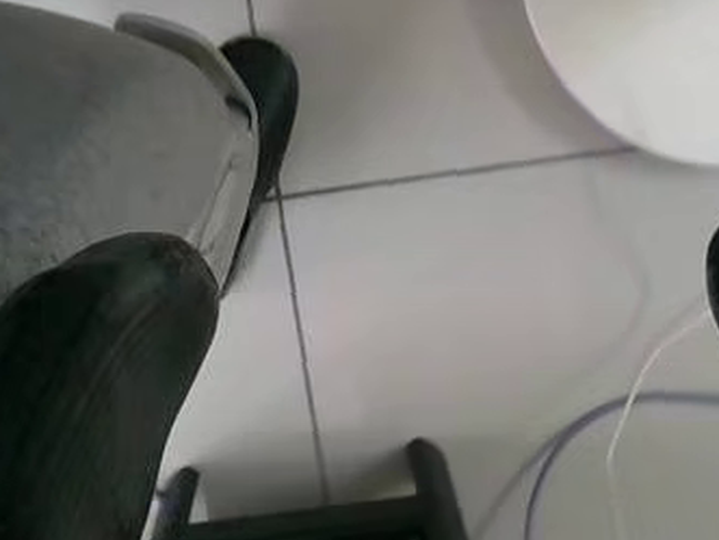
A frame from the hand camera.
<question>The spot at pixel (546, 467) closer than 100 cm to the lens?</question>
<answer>Yep</answer>
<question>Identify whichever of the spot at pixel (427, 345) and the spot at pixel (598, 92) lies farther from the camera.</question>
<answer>The spot at pixel (427, 345)</answer>
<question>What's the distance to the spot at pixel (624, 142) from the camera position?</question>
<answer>62.4 cm</answer>
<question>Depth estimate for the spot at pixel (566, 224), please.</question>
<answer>67.0 cm</answer>
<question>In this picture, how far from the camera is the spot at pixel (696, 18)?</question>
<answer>56.1 cm</answer>
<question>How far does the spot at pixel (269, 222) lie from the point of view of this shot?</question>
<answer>66.9 cm</answer>
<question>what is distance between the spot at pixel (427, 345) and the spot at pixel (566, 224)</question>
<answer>14.6 cm</answer>
